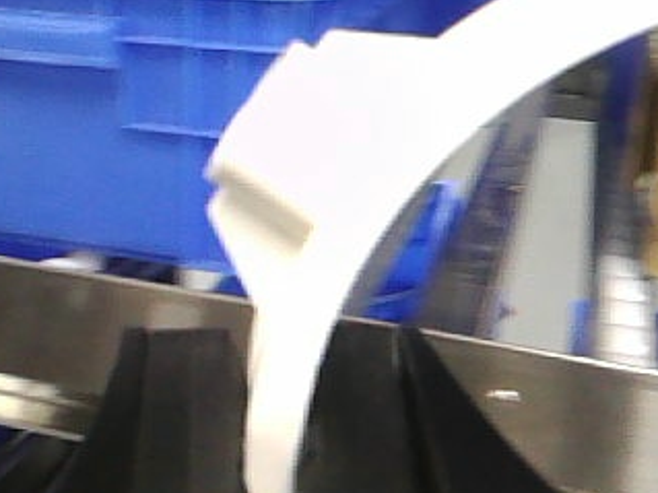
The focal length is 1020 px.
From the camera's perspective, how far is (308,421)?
3.92 inches

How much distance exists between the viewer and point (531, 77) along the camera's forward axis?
11.1 centimetres

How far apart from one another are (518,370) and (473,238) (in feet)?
0.538

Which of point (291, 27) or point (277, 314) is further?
point (291, 27)

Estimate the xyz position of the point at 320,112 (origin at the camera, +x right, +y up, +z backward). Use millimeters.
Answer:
(-1, 16, -122)

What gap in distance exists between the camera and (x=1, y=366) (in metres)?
0.578

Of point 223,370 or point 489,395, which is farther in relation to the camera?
point 489,395

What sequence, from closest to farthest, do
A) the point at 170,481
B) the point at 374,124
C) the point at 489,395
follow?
1. the point at 170,481
2. the point at 374,124
3. the point at 489,395

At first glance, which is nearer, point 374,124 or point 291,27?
point 374,124

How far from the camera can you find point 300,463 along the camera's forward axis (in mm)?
96

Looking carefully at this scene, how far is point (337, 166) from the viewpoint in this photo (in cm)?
11.5

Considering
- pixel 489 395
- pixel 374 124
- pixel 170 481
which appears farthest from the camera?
pixel 489 395

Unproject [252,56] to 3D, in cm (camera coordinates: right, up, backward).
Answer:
(-4.2, 10.3, -54.2)

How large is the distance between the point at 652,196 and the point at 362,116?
0.634m

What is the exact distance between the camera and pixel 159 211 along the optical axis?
0.596m

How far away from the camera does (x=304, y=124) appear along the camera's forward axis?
12.3 centimetres

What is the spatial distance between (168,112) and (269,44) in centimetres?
7.5

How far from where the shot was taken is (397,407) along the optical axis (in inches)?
4.00

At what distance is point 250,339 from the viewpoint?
1.744ft

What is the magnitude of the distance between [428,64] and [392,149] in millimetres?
11

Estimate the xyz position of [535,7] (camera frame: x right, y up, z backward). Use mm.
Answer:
(24, 27, -116)

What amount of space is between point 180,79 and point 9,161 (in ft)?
0.436
